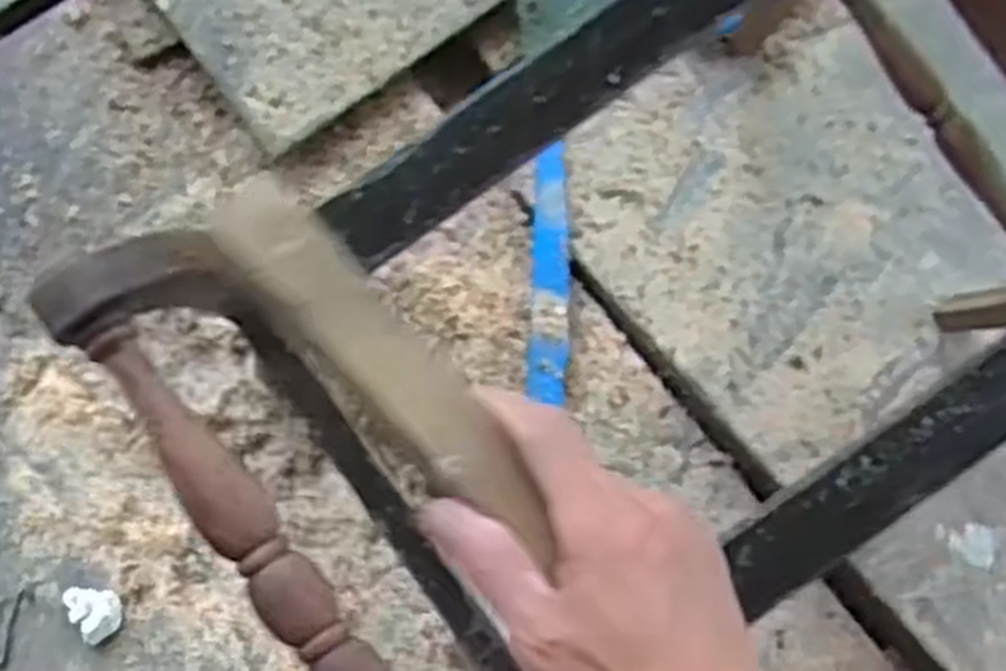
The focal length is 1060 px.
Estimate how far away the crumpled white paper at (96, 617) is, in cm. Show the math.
Endpoints: (67, 617), (124, 617)
True span ~ 5.5 cm
Span in pixels = 124 - 67 = 57 px
Depth = focal length * true span / span in pixels = 1060 * 5.5 / 57 = 102.3 cm
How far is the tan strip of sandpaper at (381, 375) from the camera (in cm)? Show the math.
Endpoints: (227, 193), (550, 573)
True span ~ 17.1 cm
Span in pixels = sqrt((550 - 227)**2 + (573 - 193)**2) = 499 px
Depth = focal length * true span / span in pixels = 1060 * 17.1 / 499 = 36.3 cm
